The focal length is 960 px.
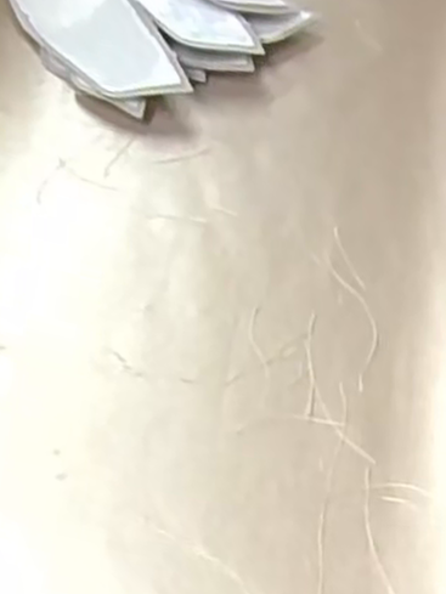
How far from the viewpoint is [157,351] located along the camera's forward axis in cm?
40.1

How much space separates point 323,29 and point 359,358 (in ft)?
0.676

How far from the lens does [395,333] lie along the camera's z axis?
40.8cm

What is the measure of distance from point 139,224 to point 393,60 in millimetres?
173

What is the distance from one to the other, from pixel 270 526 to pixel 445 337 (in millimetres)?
115

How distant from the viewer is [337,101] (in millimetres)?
494

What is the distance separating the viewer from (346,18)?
524 mm

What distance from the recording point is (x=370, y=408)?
0.389 meters

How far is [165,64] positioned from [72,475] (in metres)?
0.210

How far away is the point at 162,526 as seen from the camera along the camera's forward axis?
1.172 ft

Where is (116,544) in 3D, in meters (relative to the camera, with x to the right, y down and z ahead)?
(-0.039, 0.090, 0.351)

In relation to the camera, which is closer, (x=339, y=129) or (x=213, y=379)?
(x=213, y=379)

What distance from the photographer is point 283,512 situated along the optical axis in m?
0.362

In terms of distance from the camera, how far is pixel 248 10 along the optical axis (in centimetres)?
49.7

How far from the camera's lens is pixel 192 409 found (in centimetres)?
38.6

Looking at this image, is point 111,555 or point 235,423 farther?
point 235,423

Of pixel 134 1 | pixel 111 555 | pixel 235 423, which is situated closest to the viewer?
pixel 111 555

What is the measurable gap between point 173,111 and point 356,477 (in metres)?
0.209

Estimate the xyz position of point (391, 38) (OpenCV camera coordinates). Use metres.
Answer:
(0.091, -0.139, 0.514)

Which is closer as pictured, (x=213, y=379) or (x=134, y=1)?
(x=213, y=379)

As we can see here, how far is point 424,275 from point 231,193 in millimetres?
98

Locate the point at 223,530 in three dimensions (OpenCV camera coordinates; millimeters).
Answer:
(0, 87, 358)

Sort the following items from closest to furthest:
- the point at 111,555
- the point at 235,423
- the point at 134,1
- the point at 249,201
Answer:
1. the point at 111,555
2. the point at 235,423
3. the point at 249,201
4. the point at 134,1
